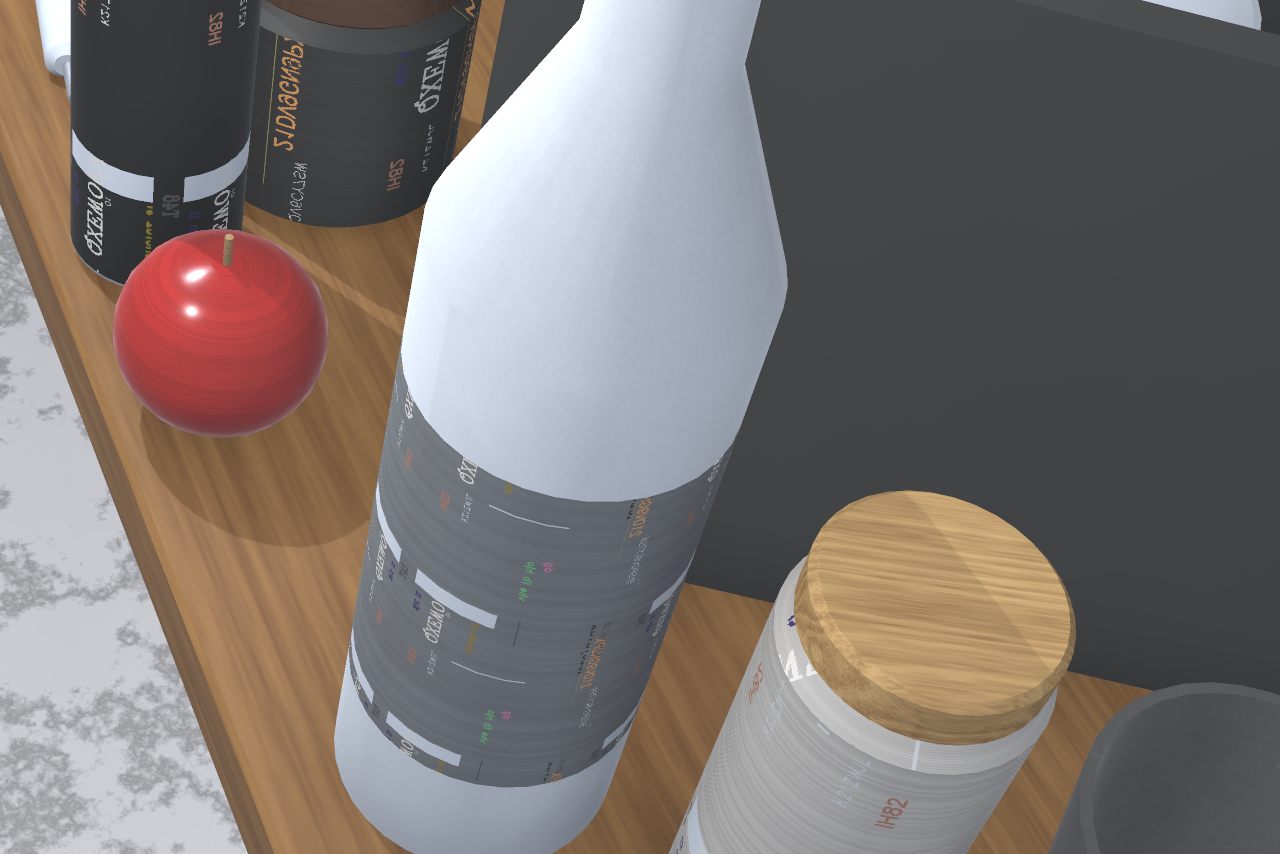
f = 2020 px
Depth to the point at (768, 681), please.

Its depth is about 43.7cm.

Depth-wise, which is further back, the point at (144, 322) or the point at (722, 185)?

The point at (144, 322) is farther.

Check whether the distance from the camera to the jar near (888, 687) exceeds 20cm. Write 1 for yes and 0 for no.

1

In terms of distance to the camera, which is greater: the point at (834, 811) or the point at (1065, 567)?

The point at (1065, 567) is farther.

